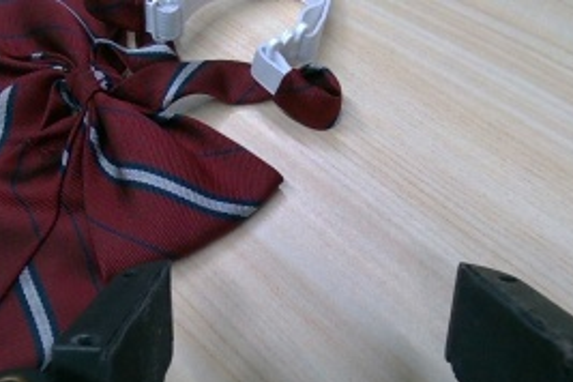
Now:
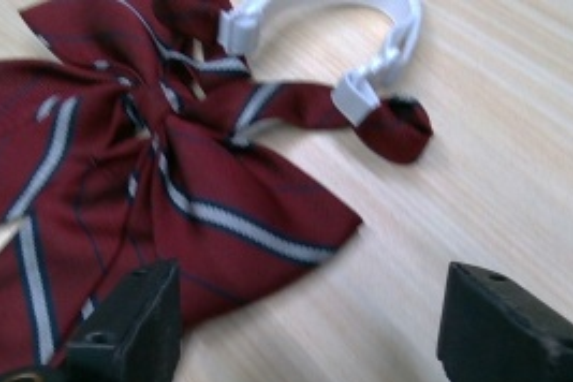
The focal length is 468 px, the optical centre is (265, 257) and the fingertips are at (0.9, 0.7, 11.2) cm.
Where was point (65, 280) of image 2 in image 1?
[2, 249]
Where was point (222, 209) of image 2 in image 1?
[149, 173]
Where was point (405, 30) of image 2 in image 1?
[317, 12]
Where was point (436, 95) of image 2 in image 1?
[351, 69]
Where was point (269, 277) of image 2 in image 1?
[197, 233]
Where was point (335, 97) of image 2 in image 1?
[254, 71]
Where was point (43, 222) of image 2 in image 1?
out of view
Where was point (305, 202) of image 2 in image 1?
[230, 165]
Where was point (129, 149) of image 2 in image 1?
[62, 127]
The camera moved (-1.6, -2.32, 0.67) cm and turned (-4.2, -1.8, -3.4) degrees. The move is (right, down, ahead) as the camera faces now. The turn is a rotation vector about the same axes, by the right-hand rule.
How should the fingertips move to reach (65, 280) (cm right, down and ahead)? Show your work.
In image 1: (2, 249)
Lens distortion: small
Corrected for the turn = (2, 249) rotated by (4.2, 1.8, 3.4) degrees = (22, 200)
Disparity in y = 200 − 280 = -80 px
Pixels from centre = 200 − 257 = -57 px
Depth = (focal length × move down − pixels from centre × move ahead) / disparity = (468 × (-2.32) − (-57) × 0.67) / (-80) = (-1085.76 − (-38.19)) / (-80) = -1047.57 / (-80) = 13.1 cm
Right of the camera = (x − centre x) × depth / focal length = (65 − 265) × 13.1 / 468 = -5.6 cm
Down from the camera = (y − centre y) × depth / focal length = (280 − 257) × 13.1 / 468 = 0.6 cm
Offset = (right, down, depth) − fingertips = (-5.6, 0.6, 13.1) − (0.9, 0.7, 11.2) = (-6.5, -0.1, 1.9) cm
Is that point where the fingertips would close? no
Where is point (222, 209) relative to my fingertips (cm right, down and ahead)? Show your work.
In image 1: (149, 173)
Lens distortion: small
Corrected for the turn = (149, 173) rotated by (4.2, 1.8, 3.4) degrees = (169, 131)
Disparity in y = 131 − 209 = -78 px
Pixels from centre = 131 − 257 = -126 px
Depth = (focal length × move down − pixels from centre × move ahead) / disparity = (468 × (-2.32) − (-126) × 0.67) / (-78) = (-1085.76 − (-84.42)) / (-78) = -1001.34 / (-78) = 12.8 cm
Right of the camera = (x − centre x) × depth / focal length = (222 − 265) × 12.8 / 468 = -1.2 cm
Down from the camera = (y − centre y) × depth / focal length = (209 − 257) × 12.8 / 468 = -1.3 cm
Offset = (right, down, depth) − fingertips = (-1.2, -1.3, 12.8) − (0.9, 0.7, 11.2) = (-2.1, -2.0, 1.6) cm
Is that point where the fingertips would close? no
